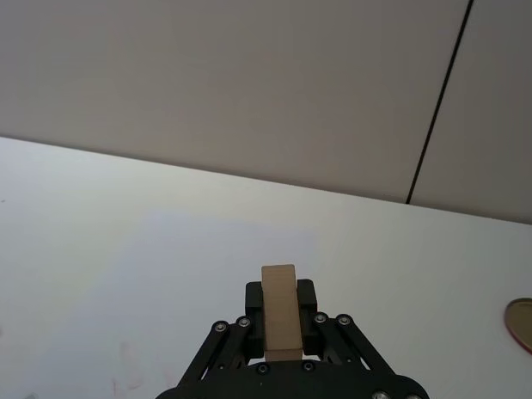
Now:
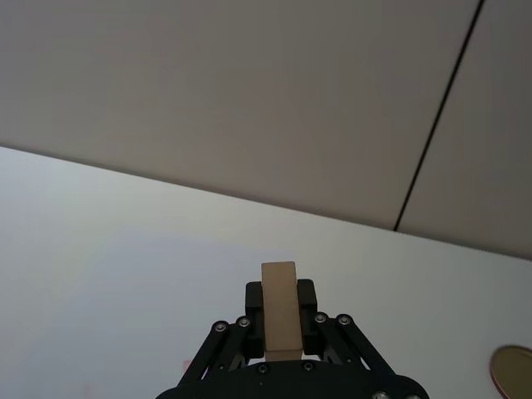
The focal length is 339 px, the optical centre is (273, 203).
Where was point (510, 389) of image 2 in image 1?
[526, 338]
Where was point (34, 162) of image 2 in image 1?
[64, 156]
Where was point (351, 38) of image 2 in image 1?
[355, 19]
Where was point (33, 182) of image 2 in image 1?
[64, 173]
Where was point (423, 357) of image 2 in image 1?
[440, 314]
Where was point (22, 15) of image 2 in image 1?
[52, 21]
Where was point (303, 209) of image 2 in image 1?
[317, 188]
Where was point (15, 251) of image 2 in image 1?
[53, 232]
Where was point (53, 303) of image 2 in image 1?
[91, 275]
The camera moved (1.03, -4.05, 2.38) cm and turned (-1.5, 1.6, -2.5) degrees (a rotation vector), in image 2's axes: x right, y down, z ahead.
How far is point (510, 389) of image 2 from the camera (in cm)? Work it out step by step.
Same point in image 1: (526, 338)
Lens distortion: small
Corrected for the turn = (526, 338) rotated by (1.5, -1.6, 2.5) degrees = (503, 336)
Shift in y = 336 − 389 = -53 px
Pixels from centre = 336 − 203 = 133 px
Depth = (focal length × move down − pixels from centre × move ahead) ÷ shift = (339 × (-4.05) − 133 × 2.38) ÷ (-53) = (-1372.95 − 316.54) ÷ (-53) = -1689.49 ÷ (-53) = 31.9 cm
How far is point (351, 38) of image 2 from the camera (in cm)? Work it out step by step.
Same point in image 1: (355, 19)
Lens distortion: small
Corrected for the turn = (355, 19) rotated by (1.5, -1.6, 2.5) degrees = (354, 12)
Shift in y = 12 − 38 = -26 px
Pixels from centre = 12 − 203 = -191 px
Depth = (focal length × move down − pixels from centre × move ahead) ÷ shift = (339 × (-4.05) − (-191) × 2.38) ÷ (-26) = (-1372.95 − (-454.58)) ÷ (-26) = -918.37 ÷ (-26) = 35.3 cm
